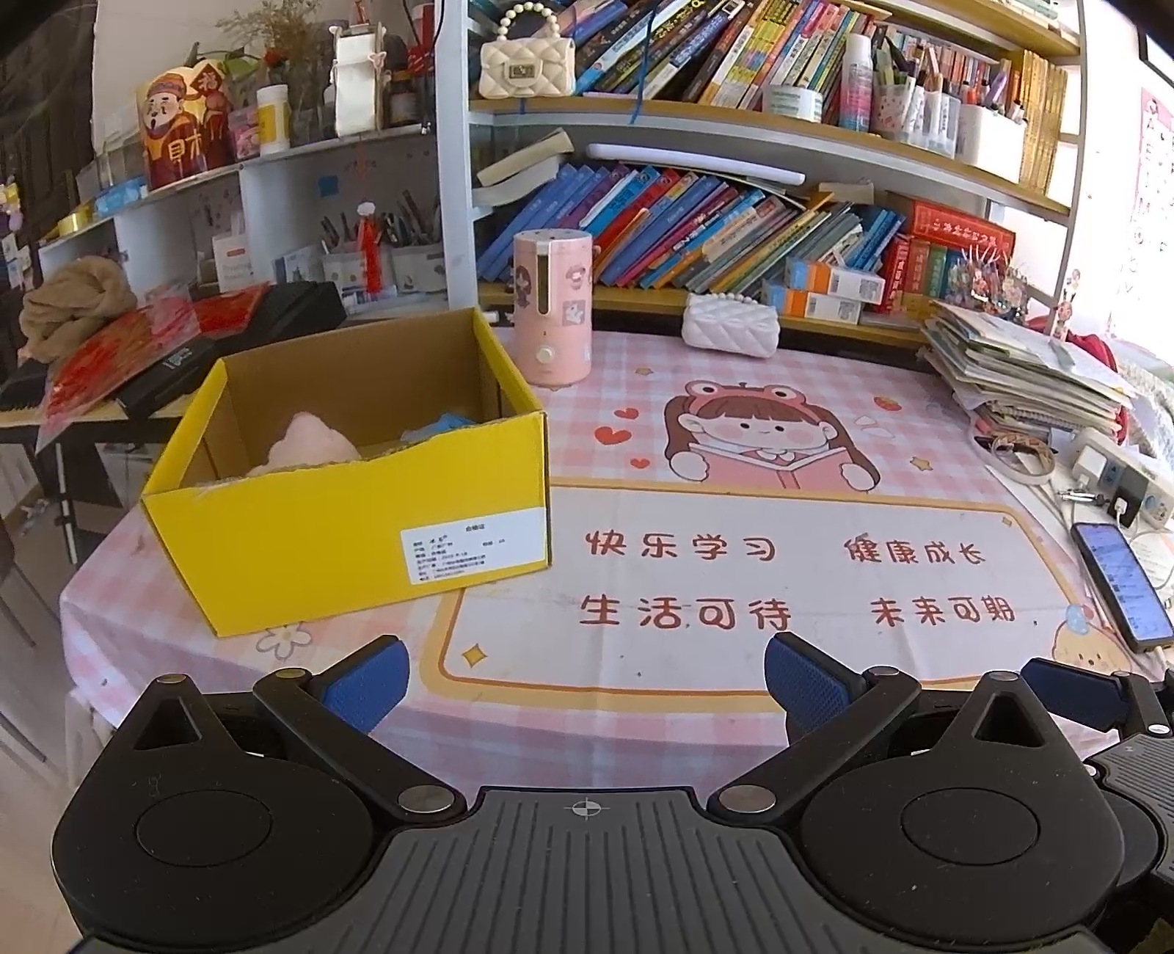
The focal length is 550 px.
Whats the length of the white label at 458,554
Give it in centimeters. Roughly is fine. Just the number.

9

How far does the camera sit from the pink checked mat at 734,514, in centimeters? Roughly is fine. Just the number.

41

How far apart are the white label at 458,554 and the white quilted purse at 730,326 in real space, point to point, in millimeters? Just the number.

475

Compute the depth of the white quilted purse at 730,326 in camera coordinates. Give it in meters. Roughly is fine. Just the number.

0.64

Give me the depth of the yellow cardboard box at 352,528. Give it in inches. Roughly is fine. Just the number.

11

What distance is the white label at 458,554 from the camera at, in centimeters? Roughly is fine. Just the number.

33

